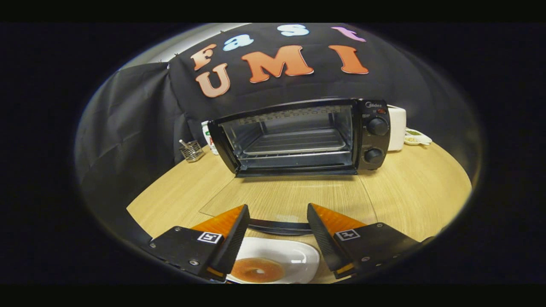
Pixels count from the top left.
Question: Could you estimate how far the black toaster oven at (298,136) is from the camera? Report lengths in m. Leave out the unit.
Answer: 0.404

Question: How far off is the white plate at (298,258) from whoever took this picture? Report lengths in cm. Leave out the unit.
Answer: 12.9

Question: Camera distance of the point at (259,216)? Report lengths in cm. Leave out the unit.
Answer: 22.5

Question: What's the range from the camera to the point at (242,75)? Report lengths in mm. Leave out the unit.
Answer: 690

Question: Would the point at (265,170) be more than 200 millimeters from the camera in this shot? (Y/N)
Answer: Y

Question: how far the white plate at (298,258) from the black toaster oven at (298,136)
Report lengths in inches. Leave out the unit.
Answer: 13.9

